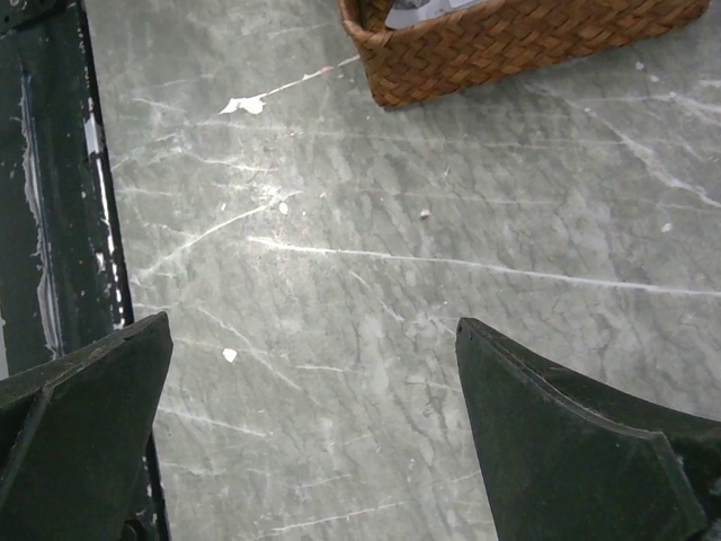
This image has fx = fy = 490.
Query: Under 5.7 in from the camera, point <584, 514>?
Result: yes
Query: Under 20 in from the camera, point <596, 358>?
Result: yes
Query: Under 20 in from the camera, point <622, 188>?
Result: yes
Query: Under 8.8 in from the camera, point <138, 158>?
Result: no
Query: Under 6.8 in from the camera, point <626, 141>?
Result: no
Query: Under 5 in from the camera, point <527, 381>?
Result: yes
